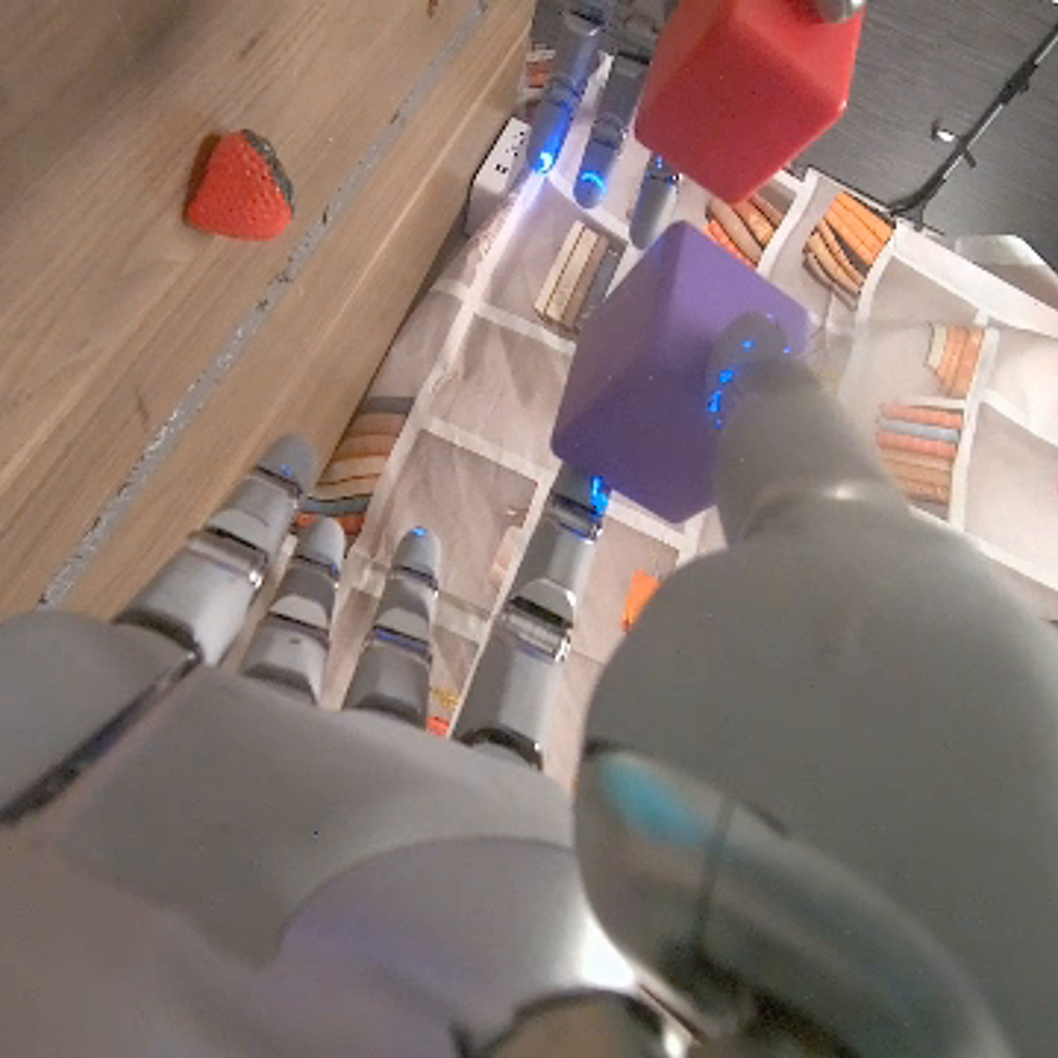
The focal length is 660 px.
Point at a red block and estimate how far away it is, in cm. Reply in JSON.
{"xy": [742, 86], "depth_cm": 16.8}
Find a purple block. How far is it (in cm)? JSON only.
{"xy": [680, 371], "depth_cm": 12.2}
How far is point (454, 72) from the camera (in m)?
0.57
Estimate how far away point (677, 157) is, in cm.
19.0
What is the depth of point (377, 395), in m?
0.68
